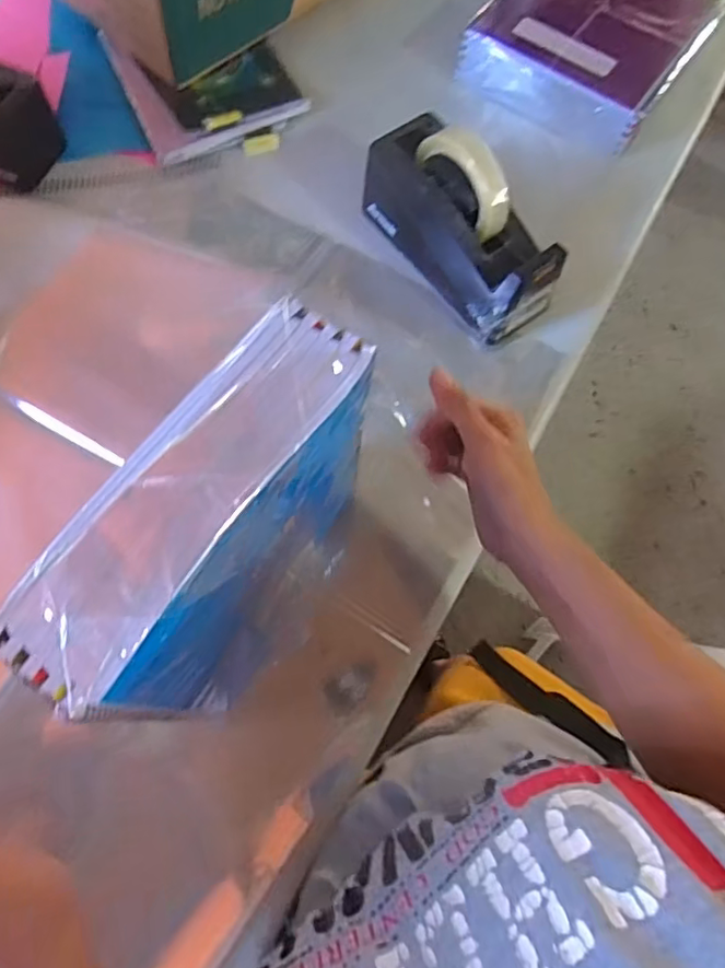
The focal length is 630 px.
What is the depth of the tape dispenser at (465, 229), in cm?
57.1
